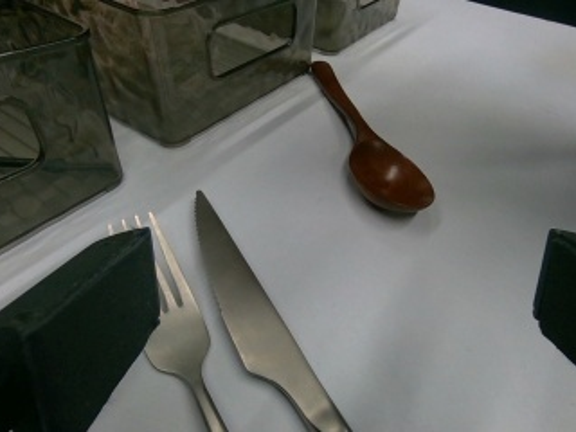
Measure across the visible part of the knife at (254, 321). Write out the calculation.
Real size ≈ 2.0 cm
Opposite edges: (230, 337), (275, 309)
Apparent size = √((275 − 230)² + (337 − 309)²) = 53 px
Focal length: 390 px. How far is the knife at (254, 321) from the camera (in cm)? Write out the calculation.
Distance from the camera = focal length × real size / apparent size = 390 × 2.0 / 53 = 14.7 cm
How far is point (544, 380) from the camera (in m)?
0.154
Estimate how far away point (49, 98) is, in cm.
15.6
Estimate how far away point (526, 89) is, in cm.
33.6
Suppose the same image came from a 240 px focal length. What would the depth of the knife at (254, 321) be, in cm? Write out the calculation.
Distance from the camera = focal length × real size / apparent size = 240 × 2.0 / 53 = 9.1 cm
